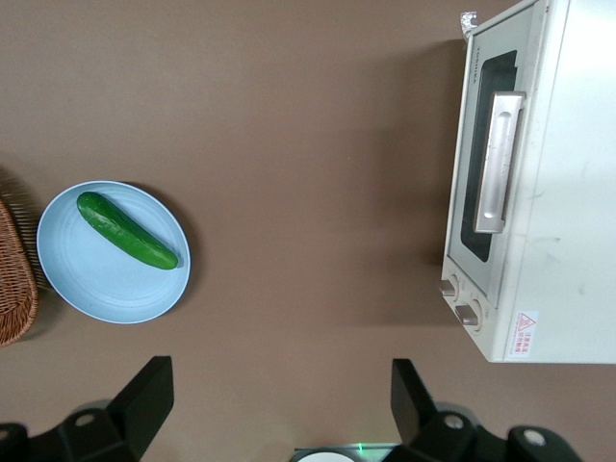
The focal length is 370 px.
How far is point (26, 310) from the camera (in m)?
0.56
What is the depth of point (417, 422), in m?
0.10
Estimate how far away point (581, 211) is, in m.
0.34
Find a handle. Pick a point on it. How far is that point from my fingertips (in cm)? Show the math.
Where the fingertips would meet: at (289, 359), depth: about 15.5 cm
Handle: at (498, 162), depth: about 34.6 cm
Forward = object depth - fingertip depth = 34.6 - 15.5 = 19.1 cm
Right of the fingertips: about 18.4 cm
Down from the fingertips: about -11.8 cm
Straight-line distance = sqrt(forward^2 + right^2 + down^2) = sqrt(19.1^2 + 18.4^2 + (-11.8)^2) = 29.0 cm
